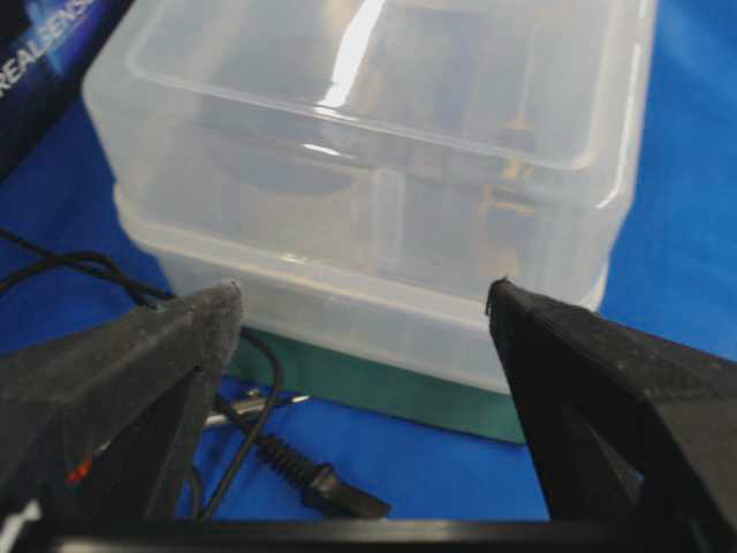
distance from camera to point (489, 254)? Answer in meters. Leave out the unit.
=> 0.245
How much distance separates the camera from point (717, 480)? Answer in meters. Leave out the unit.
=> 0.087
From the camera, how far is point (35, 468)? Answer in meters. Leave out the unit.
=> 0.089
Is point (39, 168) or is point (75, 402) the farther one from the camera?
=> point (39, 168)
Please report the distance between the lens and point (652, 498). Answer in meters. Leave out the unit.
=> 0.090
